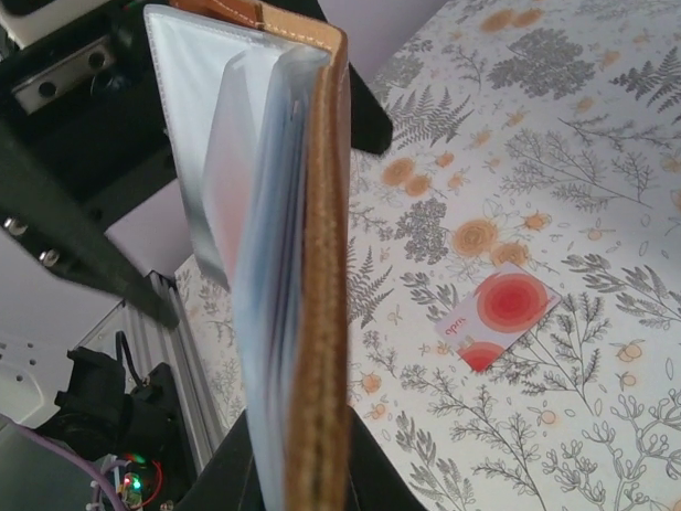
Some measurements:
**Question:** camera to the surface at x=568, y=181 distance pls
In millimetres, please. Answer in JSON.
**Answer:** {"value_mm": 429}

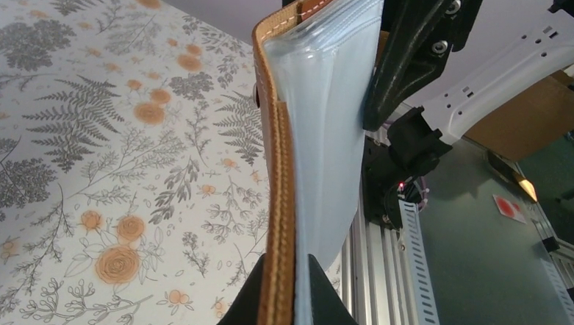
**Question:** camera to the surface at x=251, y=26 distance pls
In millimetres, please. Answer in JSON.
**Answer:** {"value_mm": 710}

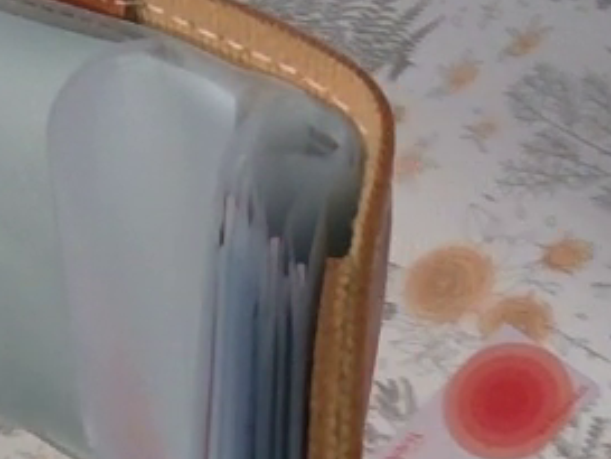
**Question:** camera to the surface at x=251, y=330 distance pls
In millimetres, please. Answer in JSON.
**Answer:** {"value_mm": 63}

